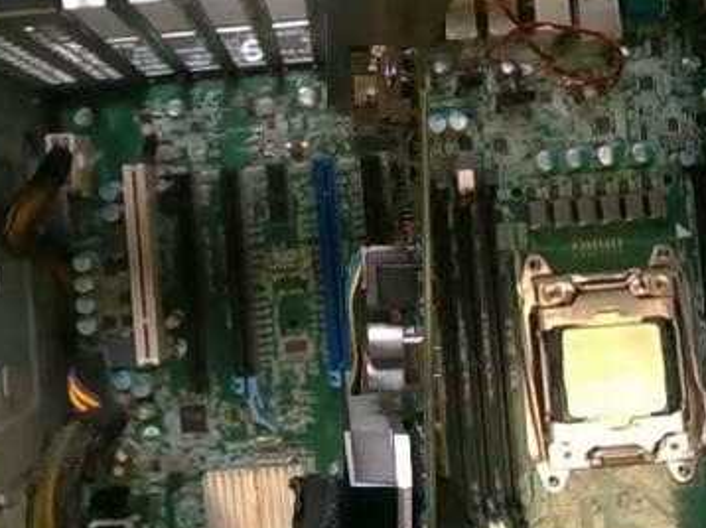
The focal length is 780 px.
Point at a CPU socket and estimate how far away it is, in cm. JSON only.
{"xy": [616, 389], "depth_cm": 33.0}
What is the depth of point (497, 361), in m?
0.34
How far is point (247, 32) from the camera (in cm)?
28.8
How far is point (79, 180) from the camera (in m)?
0.33
